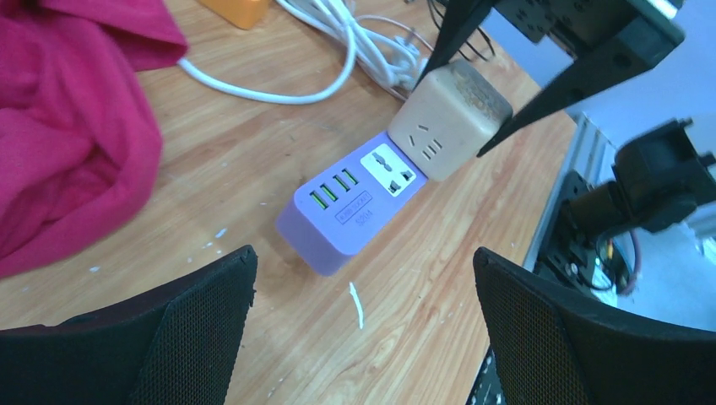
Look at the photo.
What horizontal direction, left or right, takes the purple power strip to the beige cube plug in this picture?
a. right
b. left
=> a
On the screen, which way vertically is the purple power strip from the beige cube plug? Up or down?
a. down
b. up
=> a
